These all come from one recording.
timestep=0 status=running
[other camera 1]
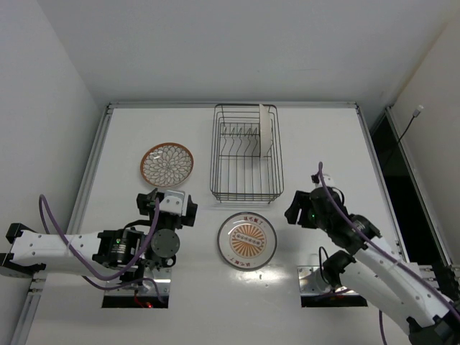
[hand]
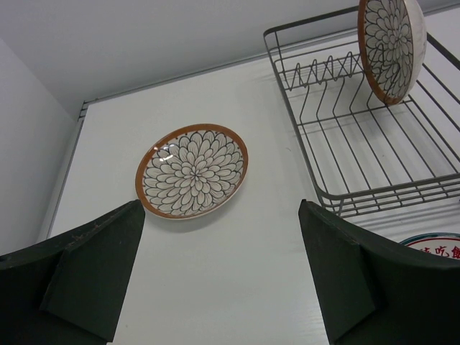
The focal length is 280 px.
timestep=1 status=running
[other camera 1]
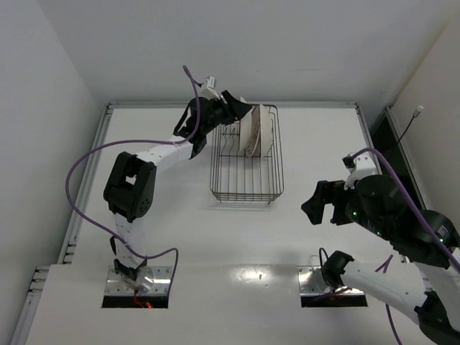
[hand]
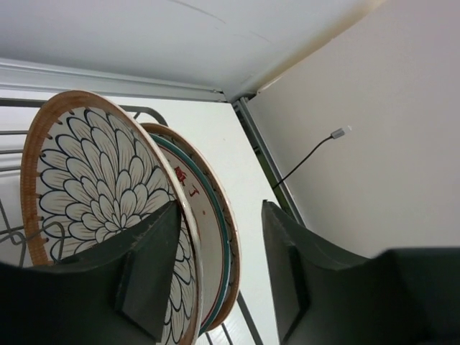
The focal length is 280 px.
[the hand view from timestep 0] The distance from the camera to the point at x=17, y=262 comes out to 2.7 inches.
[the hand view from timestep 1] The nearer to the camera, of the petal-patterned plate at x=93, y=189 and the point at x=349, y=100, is the petal-patterned plate at x=93, y=189.
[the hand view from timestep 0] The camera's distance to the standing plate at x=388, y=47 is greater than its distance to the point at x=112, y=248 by 14.6 inches.
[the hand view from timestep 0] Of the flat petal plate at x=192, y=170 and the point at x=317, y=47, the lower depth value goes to the flat petal plate at x=192, y=170.
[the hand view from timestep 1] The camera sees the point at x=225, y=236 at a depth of 8.5 inches.
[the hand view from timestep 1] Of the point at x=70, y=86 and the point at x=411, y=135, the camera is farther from the point at x=411, y=135.
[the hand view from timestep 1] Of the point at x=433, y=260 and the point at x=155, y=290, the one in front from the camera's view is the point at x=433, y=260.
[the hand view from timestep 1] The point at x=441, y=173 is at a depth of 27.0 inches.
